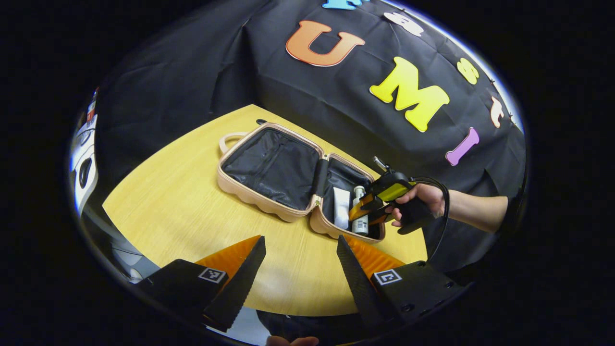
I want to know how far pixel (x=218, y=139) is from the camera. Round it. The depth is 39 cm.
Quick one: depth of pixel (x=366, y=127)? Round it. Roughly 62 cm from the viewpoint.
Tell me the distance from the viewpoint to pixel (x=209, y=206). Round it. Somewhere near 26 cm.
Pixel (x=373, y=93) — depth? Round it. Approximately 52 cm.
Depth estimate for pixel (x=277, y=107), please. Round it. It's 65 cm away.
